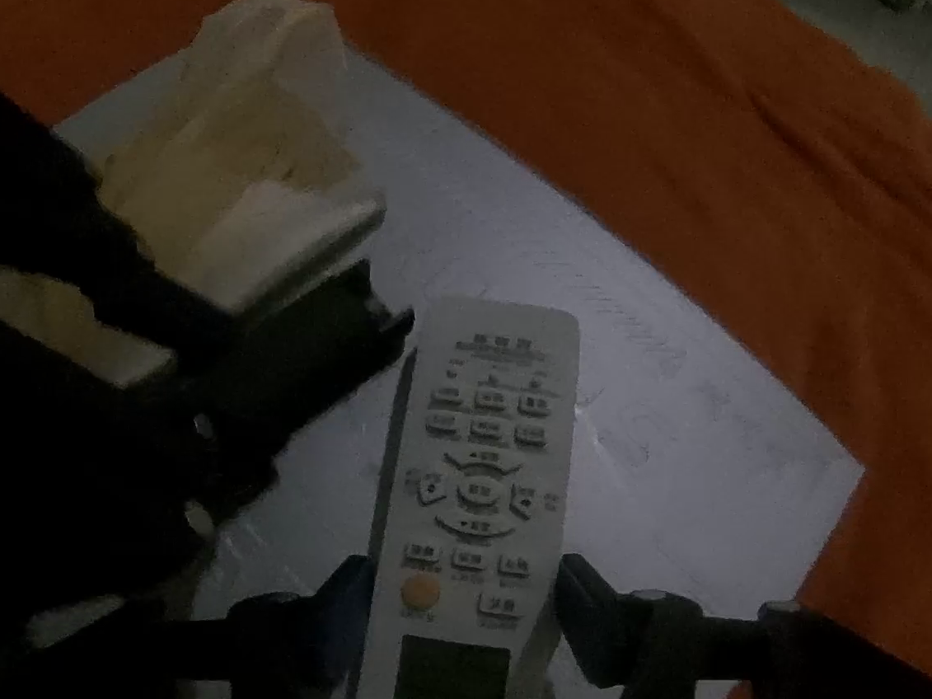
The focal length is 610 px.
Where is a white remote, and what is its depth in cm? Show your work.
Position in the image: (464, 630)
Opposite edges: (388, 510), (562, 538)
Span in the image = sqrt((562 - 388)**2 + (538 - 510)**2) = 176 px
Actual span ~ 4.0 cm
Depth = focal length * actual span / span in the image = 610 * 4.0 / 176 = 13.9 cm
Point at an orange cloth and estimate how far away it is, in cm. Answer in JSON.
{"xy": [775, 171], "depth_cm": 27.0}
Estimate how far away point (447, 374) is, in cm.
15.0
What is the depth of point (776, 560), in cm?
18.1
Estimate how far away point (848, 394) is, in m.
0.219
